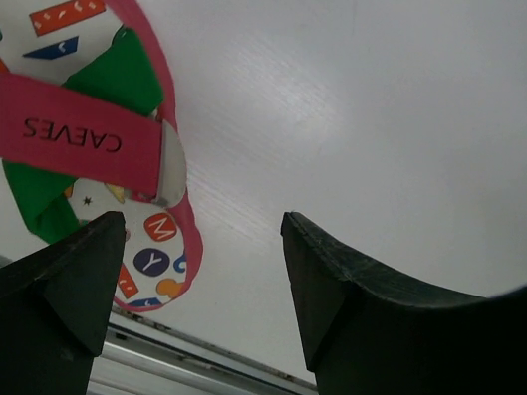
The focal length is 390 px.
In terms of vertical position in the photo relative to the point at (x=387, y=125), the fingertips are further down.
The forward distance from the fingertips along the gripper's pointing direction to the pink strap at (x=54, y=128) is 5.6 cm.
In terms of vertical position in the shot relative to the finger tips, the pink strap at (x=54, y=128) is further up.
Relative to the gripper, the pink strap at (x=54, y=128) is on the left.
